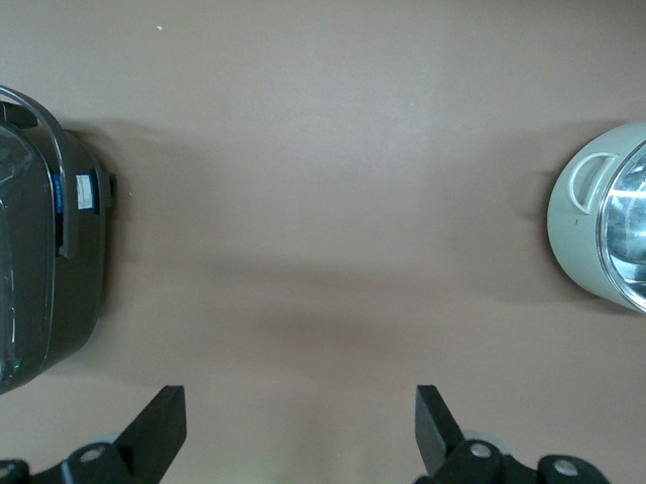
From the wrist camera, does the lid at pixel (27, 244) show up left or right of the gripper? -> left
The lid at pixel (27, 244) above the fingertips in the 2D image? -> yes
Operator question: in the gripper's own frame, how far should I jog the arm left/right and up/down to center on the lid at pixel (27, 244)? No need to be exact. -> left 0.33 meters / up 0.04 meters
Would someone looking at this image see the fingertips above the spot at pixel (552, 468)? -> yes
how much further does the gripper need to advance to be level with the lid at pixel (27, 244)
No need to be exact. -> 0.28 meters
